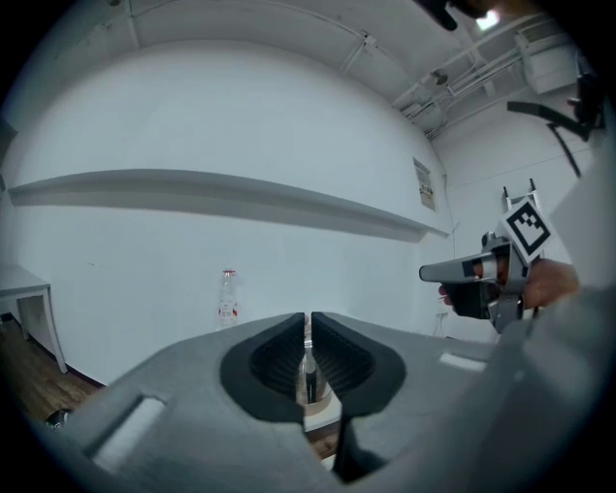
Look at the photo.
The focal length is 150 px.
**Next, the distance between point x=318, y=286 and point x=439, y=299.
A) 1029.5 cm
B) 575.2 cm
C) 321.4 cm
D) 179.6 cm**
D

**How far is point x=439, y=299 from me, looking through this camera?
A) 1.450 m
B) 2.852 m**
A

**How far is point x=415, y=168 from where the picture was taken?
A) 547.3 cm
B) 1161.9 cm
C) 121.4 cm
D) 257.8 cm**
C

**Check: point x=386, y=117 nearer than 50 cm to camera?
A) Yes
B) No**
B

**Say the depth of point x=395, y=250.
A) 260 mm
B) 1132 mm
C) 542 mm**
B

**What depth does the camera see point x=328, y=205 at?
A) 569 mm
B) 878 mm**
B

